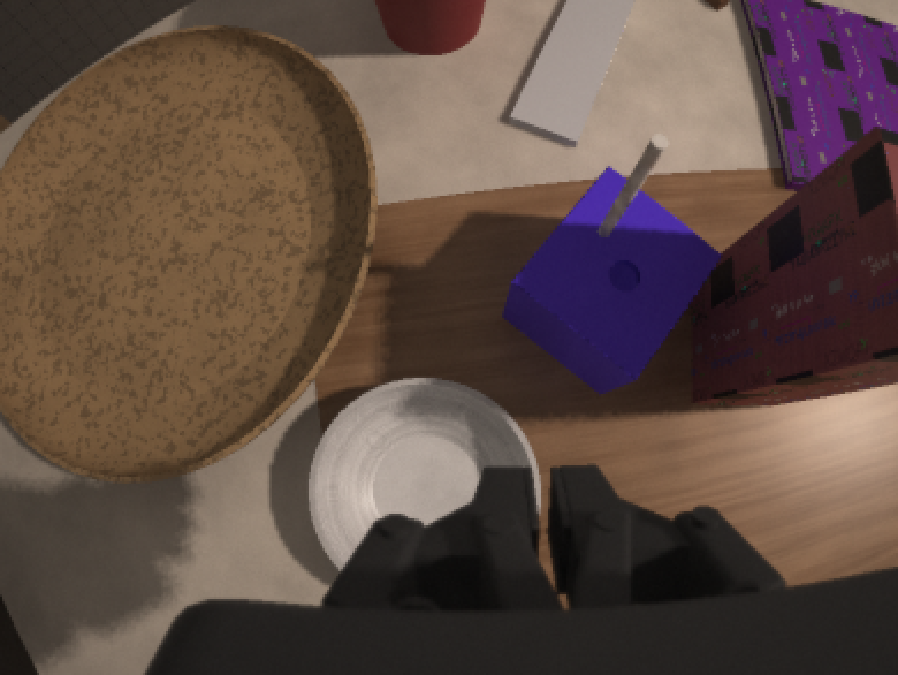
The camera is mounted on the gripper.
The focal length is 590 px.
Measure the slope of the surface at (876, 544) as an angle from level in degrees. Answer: 0 deg
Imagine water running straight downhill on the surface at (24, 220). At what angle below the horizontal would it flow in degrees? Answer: 27 deg
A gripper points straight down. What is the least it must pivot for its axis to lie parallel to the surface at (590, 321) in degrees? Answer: 89 deg
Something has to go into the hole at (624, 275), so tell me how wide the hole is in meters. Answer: 0.01 meters
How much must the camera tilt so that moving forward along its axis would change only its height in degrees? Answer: 11 deg
